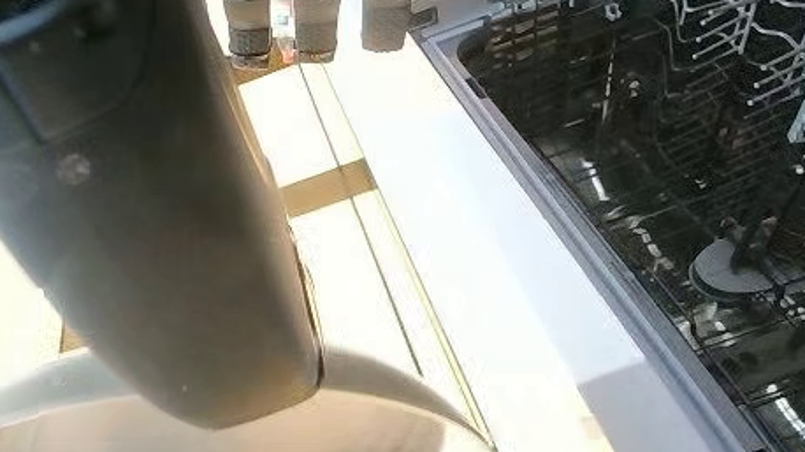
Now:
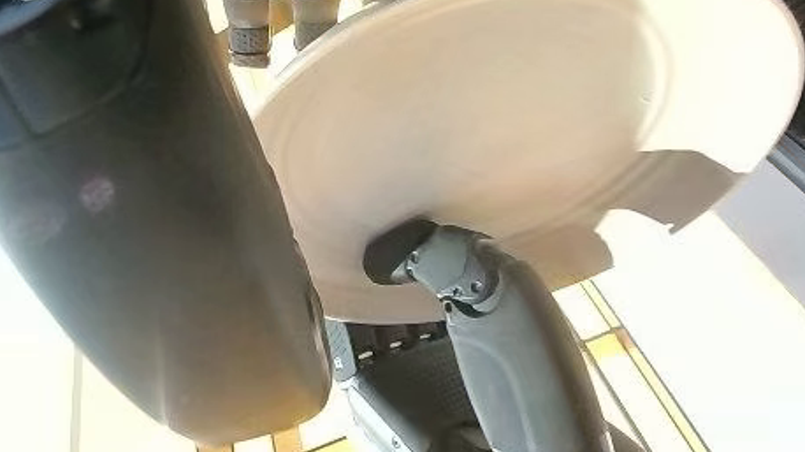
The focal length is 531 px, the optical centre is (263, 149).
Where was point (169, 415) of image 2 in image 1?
on the gripper
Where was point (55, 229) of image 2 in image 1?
moved
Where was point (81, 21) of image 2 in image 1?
on the gripper
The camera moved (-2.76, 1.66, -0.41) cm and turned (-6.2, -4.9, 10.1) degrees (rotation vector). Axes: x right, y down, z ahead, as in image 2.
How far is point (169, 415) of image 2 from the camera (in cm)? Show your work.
In image 1: it moves with the camera, so can't triangulate
Depth ≈ 9.4 cm
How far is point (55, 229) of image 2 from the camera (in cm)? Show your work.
In image 1: it moved, so can't triangulate
Depth ≈ 6.4 cm
